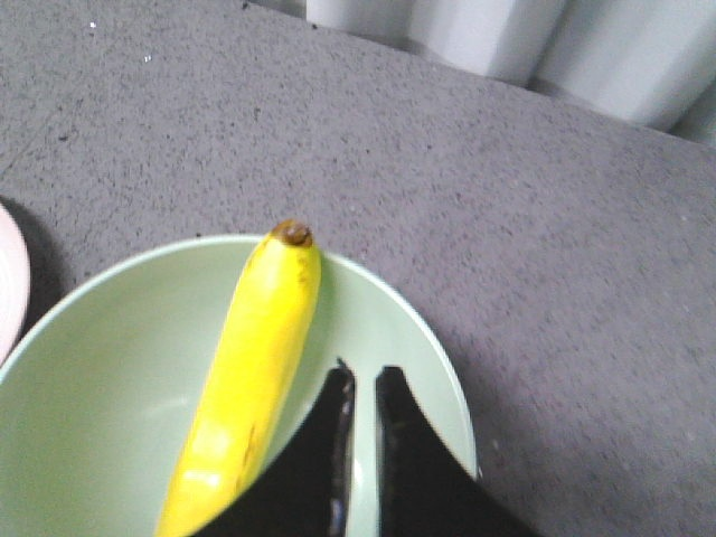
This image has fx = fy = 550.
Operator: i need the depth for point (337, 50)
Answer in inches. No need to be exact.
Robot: 18
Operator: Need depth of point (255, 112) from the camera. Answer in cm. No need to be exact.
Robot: 42
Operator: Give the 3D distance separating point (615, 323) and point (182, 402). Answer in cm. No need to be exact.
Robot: 28
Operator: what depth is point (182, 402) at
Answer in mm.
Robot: 290
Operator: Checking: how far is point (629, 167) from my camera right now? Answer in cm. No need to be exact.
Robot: 44
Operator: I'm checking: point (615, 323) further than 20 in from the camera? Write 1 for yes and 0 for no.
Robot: 0
